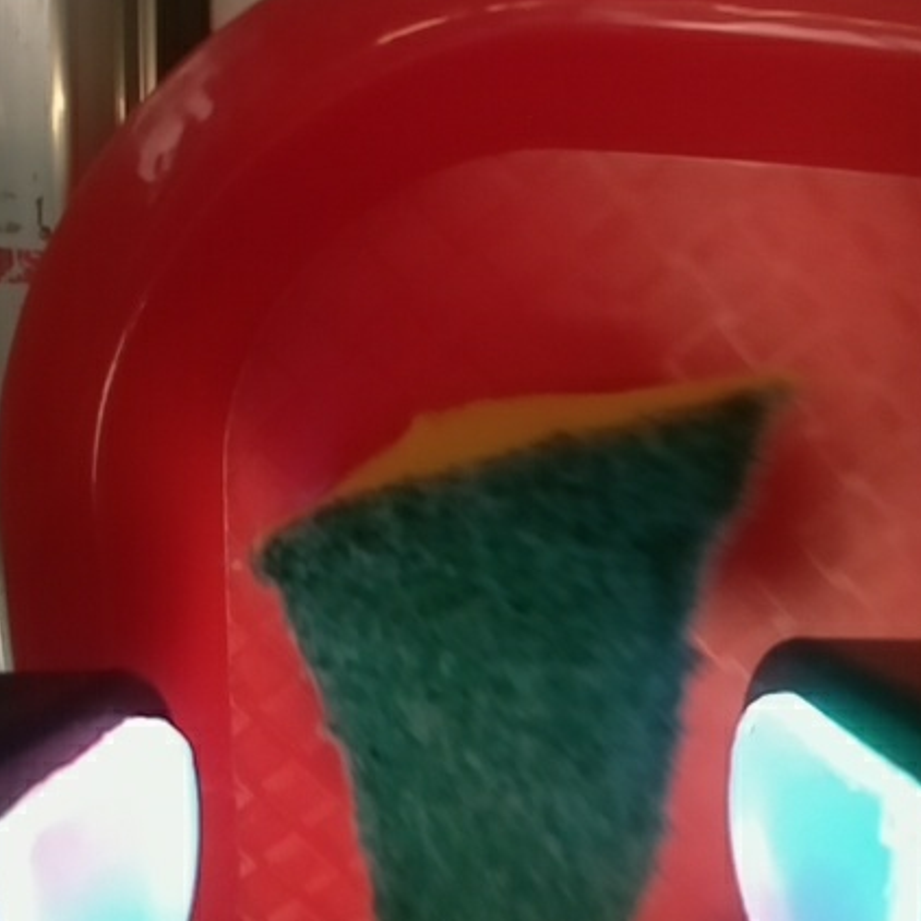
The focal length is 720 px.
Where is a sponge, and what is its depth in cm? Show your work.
Pixel: (489, 590)
Edges: (281, 592), (679, 701)
Span in pixels = sqrt((679 - 281)^2 + (701 - 592)^2) = 413 px
Physical span ≈ 3.3 cm
Distance = focal length * physical span / span in pixels = 720 * 3.3 / 413 = 5.8 cm
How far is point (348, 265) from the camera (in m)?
0.078
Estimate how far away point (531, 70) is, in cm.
6.3
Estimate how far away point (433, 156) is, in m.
0.072
